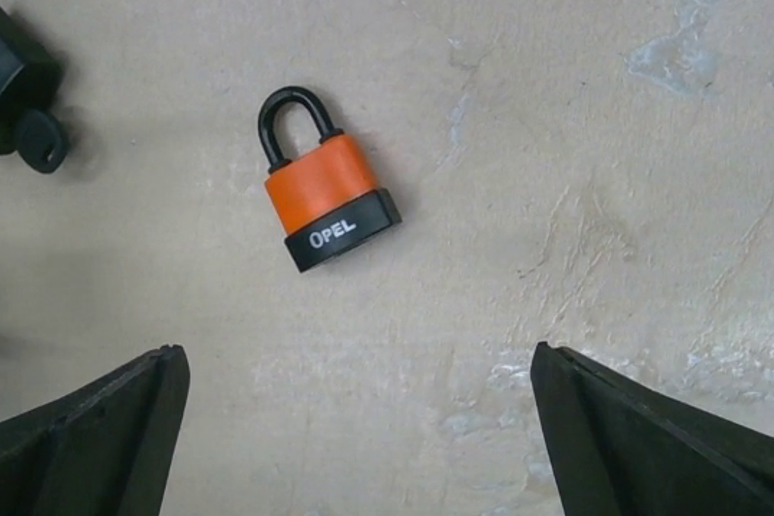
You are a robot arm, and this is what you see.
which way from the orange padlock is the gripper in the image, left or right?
right
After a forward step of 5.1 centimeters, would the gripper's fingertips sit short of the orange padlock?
yes
